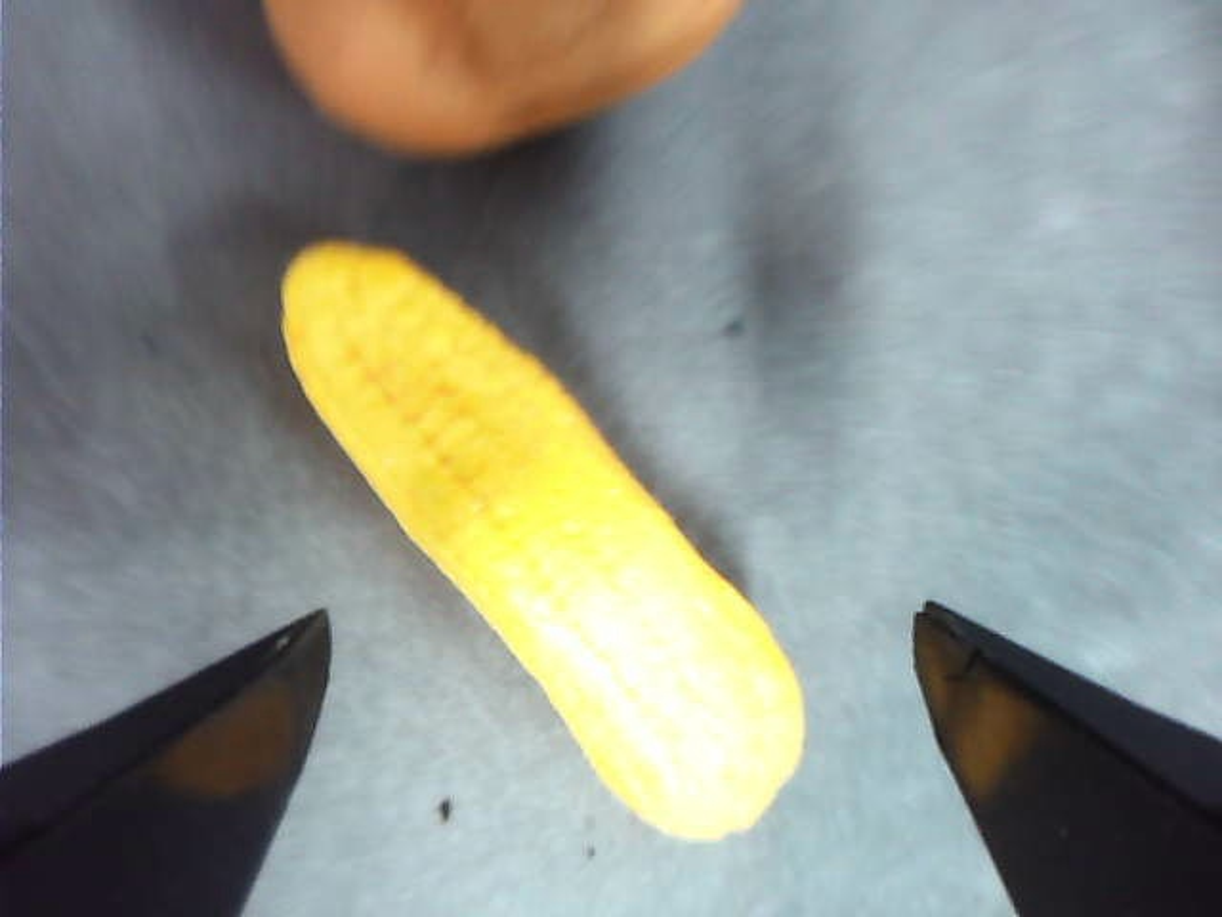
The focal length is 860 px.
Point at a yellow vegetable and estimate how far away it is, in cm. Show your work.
Location: (669, 679)
Endpoints: (321, 245), (767, 806)
Size in pixels = √((767 - 321)² + (806 - 245)²) = 717 px
Physical size ≈ 13.6 cm
Distance = focal length · physical size / size in pixels = 860 · 13.6 / 717 = 16.3 cm
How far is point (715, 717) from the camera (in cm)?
16.0
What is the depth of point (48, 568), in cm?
16.4
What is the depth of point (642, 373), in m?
0.199
